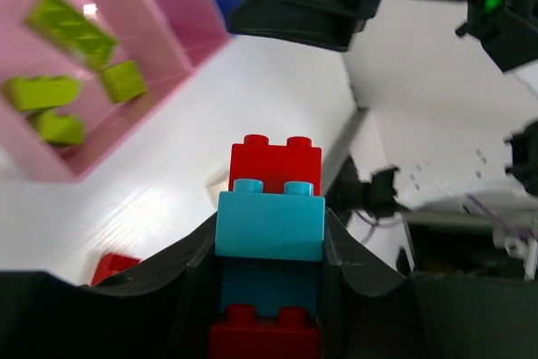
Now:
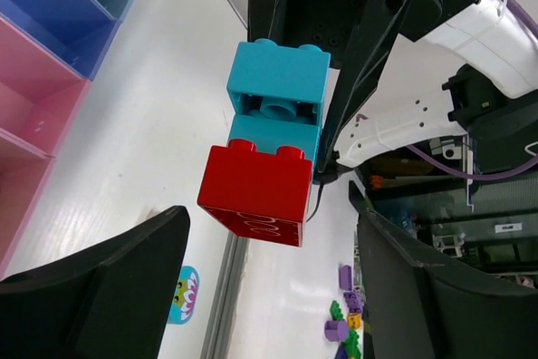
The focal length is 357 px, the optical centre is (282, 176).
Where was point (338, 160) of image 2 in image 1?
[395, 198]
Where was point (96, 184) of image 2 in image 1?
[201, 126]
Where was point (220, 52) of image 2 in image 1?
[320, 80]
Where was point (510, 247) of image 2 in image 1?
out of view
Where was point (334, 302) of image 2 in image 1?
hidden
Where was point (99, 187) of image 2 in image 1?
[202, 129]
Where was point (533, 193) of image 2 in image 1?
out of view
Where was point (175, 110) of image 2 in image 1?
[273, 105]
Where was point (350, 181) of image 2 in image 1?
[402, 249]
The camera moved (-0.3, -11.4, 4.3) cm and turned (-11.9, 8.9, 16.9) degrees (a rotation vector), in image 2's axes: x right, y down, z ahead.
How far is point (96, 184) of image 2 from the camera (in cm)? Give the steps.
Match in image 1: (201, 126)
Lens distortion: small
Without the rotation = (201, 126) rotated by (11.9, -8.9, -16.9) degrees = (111, 81)
Disparity in y = 81 - 184 = -103 px
Pixels from centre = 81 - 176 = -95 px
Depth = (focal length × move down - pixels from centre × move ahead) / disparity = (357 × (-11.4) - (-95) × 4.3) / (-103) = (-4069.8 - (-408.5)) / (-103) = -3661.3 / (-103) = 35.5 cm
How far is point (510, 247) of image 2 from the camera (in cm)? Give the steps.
Match in image 1: out of view, so can't triangulate
Depth ≈ 437.7 cm
